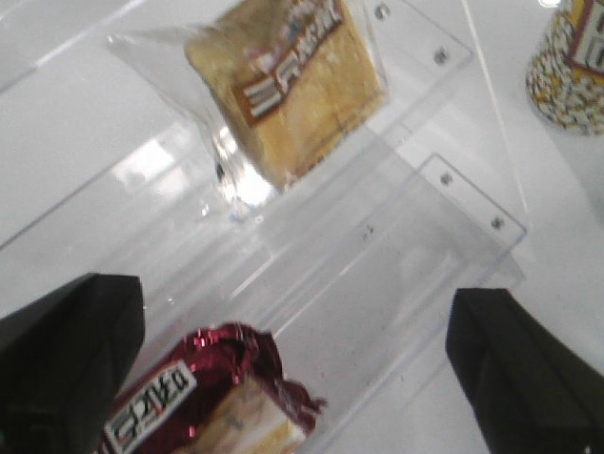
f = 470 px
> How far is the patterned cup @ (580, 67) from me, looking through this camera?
around 31.0 centimeters
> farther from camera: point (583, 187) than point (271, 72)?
yes
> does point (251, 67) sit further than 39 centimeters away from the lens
no
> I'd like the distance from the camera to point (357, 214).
around 34.8 centimeters
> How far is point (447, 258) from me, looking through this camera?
around 33.4 centimeters
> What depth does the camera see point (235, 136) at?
around 19.0 centimeters
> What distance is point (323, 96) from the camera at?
around 21.0 centimeters
